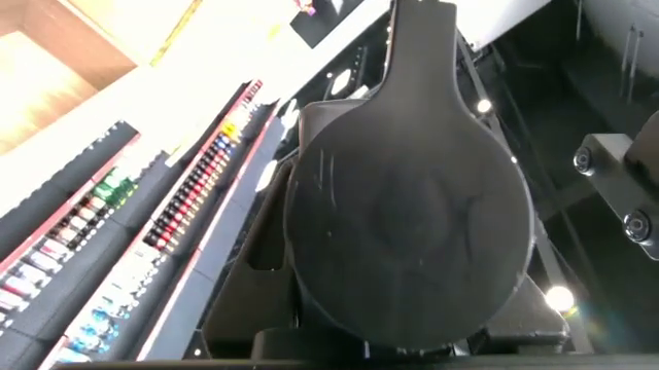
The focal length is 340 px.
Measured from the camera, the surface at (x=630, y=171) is 20.1 cm away.
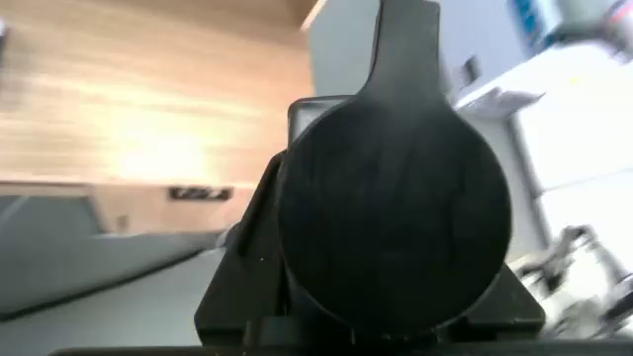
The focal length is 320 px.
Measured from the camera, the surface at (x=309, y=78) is 66.4 cm away.
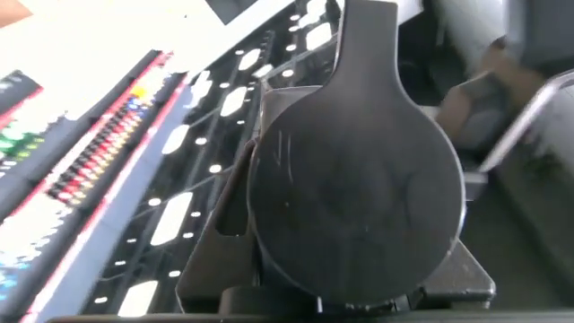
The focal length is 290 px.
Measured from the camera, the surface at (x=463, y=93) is 21.6 cm away.
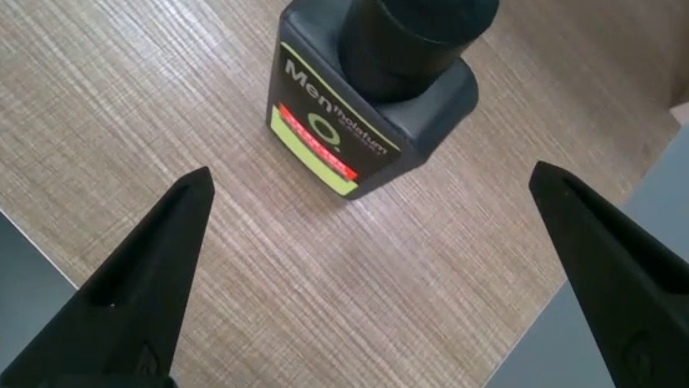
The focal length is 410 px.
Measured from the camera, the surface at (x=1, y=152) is 18.7 cm away.
